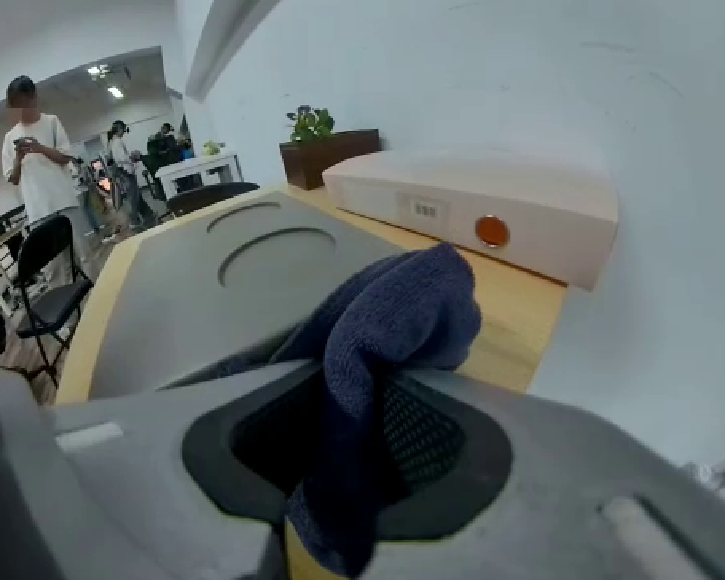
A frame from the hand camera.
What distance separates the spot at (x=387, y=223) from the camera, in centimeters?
approx. 26.8 cm
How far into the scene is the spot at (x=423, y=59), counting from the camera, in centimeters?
approx. 30.4 cm
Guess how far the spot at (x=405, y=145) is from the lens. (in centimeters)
approx. 44.3 cm
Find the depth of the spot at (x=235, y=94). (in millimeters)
approx. 987 mm
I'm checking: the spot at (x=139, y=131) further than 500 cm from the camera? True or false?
false
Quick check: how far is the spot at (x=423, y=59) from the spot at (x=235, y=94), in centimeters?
approx. 128.7 cm
